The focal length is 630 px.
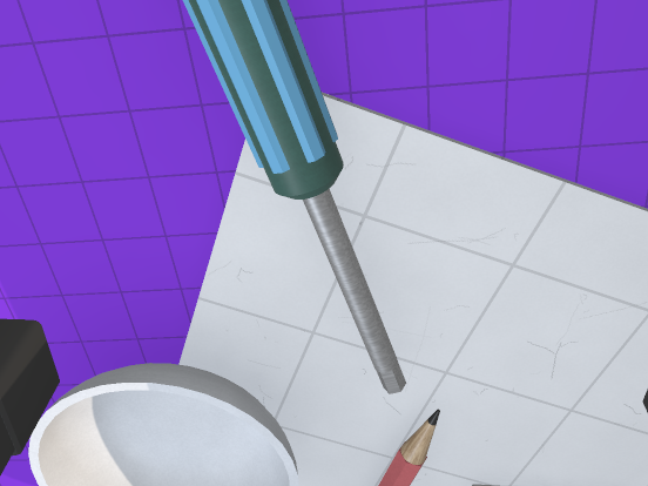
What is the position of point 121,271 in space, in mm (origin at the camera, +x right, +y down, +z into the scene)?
(-62, 9, 194)

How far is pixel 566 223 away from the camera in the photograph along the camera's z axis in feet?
0.564

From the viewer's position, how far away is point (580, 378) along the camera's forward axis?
7.96 inches

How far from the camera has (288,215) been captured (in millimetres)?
176

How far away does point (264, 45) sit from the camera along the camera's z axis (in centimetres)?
13.2

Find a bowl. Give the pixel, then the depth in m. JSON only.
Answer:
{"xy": [167, 461], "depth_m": 0.232}

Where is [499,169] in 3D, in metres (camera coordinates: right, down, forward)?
(0.046, -0.019, 0.164)

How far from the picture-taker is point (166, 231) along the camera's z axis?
18.5cm

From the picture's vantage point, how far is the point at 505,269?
181 mm

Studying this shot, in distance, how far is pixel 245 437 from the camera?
222 millimetres

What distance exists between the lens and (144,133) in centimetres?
16.8

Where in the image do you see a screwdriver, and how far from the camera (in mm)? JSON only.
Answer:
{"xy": [271, 90], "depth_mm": 137}

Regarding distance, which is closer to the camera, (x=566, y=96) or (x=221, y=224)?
(x=566, y=96)

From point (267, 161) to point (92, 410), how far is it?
11.7 centimetres

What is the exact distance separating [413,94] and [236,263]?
0.071 meters

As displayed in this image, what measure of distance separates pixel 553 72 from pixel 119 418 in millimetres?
177

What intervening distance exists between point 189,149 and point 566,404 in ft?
0.479
